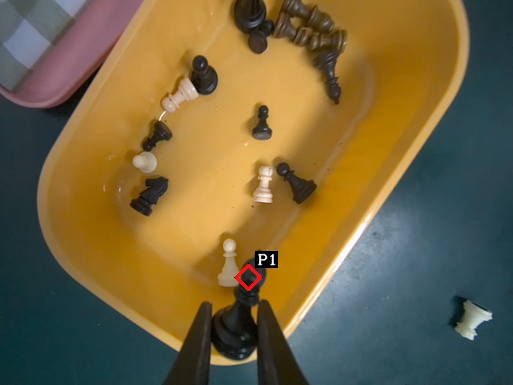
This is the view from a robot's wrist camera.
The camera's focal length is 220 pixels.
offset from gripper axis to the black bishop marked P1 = right: 0.2 in / up: 0.9 in
